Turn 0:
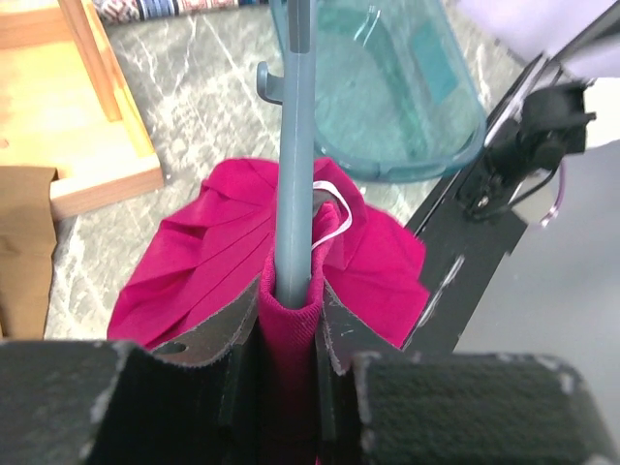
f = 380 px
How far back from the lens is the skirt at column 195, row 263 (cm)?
37.2cm
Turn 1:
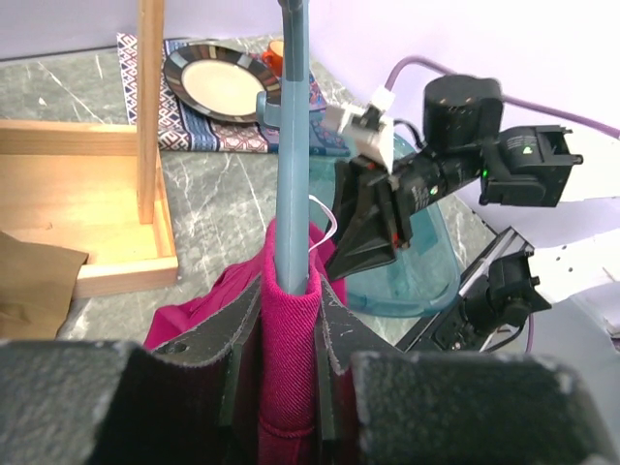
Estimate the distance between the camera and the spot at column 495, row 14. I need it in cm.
67.5cm
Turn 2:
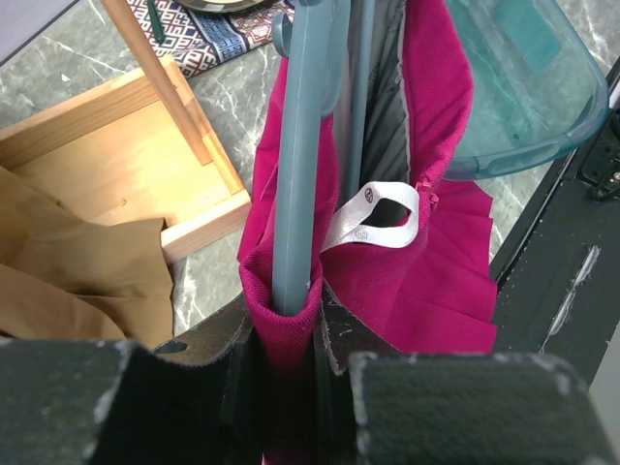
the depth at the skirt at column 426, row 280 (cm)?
41.3cm
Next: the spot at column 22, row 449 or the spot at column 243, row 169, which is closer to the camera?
The spot at column 22, row 449
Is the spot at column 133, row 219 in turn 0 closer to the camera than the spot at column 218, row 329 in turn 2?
No
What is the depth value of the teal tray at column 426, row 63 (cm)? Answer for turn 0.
56.1cm
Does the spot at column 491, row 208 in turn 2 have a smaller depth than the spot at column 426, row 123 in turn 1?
No
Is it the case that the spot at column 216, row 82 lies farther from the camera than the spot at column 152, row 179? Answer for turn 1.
Yes
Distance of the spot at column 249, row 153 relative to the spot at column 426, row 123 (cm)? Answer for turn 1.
37.6cm
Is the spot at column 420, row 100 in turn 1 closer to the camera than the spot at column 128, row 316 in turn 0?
No
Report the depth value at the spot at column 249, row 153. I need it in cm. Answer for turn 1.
66.8cm
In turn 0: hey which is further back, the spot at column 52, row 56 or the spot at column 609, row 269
The spot at column 609, row 269
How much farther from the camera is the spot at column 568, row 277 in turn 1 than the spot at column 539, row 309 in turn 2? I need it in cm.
7.5cm
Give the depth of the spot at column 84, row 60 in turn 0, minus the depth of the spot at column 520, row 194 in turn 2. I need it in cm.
-10.0cm
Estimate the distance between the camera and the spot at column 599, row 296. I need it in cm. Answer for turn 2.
40.6cm
